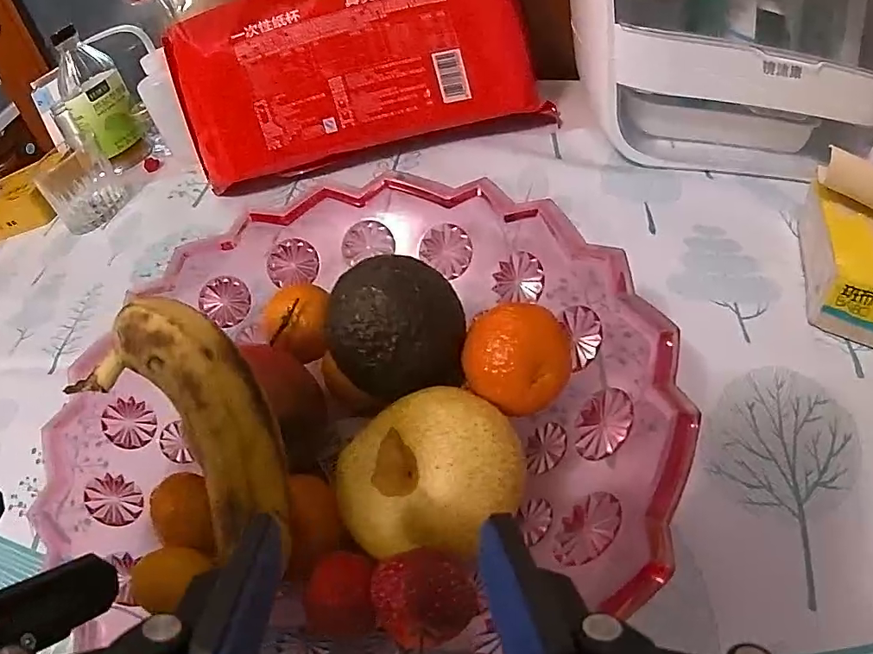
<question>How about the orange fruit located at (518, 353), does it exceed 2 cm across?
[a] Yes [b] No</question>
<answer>[a] Yes</answer>
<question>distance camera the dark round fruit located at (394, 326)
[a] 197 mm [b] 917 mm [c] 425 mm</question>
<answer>[a] 197 mm</answer>
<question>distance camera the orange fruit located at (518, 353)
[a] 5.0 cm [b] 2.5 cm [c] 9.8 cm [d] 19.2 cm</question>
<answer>[d] 19.2 cm</answer>
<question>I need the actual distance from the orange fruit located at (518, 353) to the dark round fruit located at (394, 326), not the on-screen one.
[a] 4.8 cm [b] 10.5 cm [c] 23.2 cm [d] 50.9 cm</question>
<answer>[a] 4.8 cm</answer>
